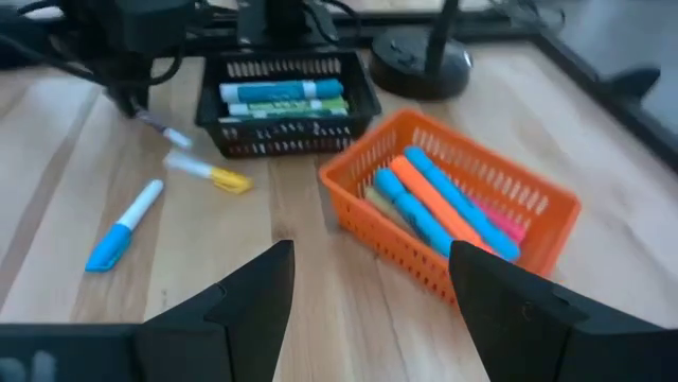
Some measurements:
Looking at this photo, what's the depth of the spot at pixel (245,40) in cm? Format: JSON
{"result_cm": 40.0}

Report the depth value at the spot at pixel (660,260). Answer in cm. Format: JSON
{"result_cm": 27.7}

Give an estimate of the distance between the spot at pixel (308,344) and the spot at pixel (507,54). Answer in cm. Format: JSON
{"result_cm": 46.7}

Assess if the spot at pixel (507,54) is at a larger distance from the camera than the spot at pixel (308,344). Format: JSON
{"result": true}

